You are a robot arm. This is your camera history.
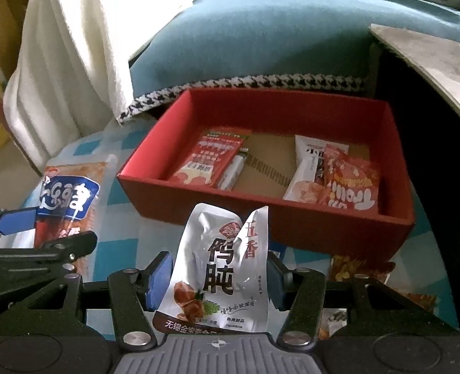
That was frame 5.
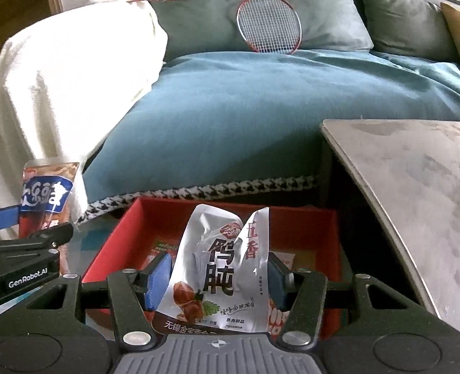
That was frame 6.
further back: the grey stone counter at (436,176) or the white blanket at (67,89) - The white blanket.
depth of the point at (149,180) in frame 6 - 37.5 cm.
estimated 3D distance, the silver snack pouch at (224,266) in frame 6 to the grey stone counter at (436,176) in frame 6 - 26.0 cm.
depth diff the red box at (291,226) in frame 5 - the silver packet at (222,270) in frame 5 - 10.2 cm.
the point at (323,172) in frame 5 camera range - 28.9 cm.
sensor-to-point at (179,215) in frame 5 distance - 28.3 cm.
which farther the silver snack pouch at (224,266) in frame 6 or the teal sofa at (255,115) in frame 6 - The teal sofa.
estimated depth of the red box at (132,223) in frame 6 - 37.0 cm.
